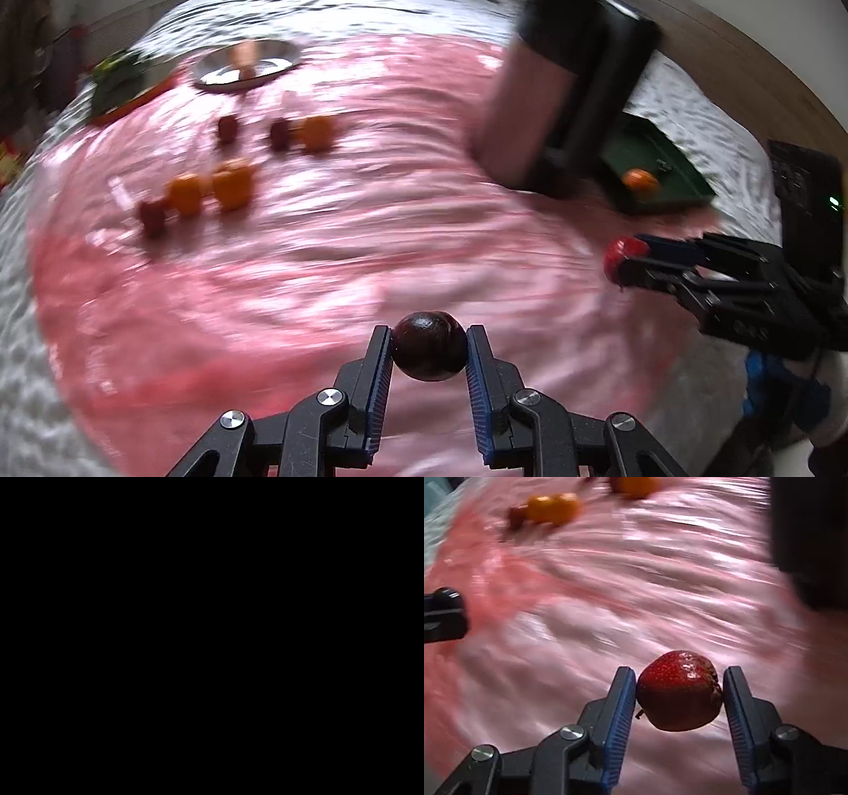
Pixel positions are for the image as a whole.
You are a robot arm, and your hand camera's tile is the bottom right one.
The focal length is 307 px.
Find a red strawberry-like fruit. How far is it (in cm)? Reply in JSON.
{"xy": [679, 690], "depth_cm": 10.8}
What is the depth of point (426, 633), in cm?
12.9
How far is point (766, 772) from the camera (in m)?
0.07
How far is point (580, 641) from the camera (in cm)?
20.3
